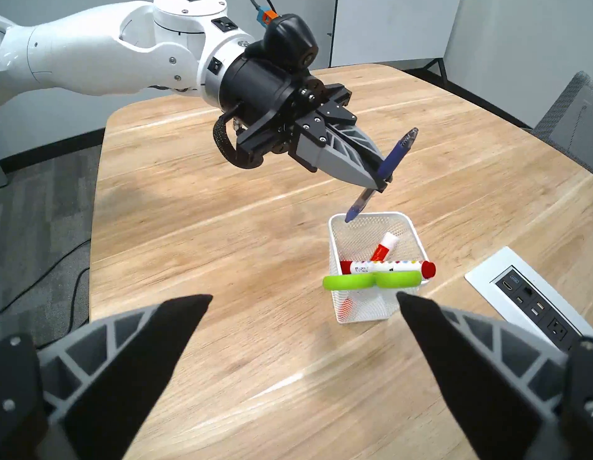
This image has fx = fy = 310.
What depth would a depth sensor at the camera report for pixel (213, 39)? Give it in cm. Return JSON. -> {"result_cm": 26}
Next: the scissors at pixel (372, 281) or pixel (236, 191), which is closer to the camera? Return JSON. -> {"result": "scissors at pixel (372, 281)"}
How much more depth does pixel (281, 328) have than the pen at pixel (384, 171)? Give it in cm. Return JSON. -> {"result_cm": 12}
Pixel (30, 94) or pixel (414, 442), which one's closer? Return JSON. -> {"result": "pixel (414, 442)"}
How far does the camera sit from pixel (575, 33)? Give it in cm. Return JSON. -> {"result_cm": 153}
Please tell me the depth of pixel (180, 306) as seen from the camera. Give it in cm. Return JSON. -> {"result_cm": 10}
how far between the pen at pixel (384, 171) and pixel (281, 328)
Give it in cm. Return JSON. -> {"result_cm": 22}
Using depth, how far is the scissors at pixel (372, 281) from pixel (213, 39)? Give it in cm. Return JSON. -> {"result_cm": 25}
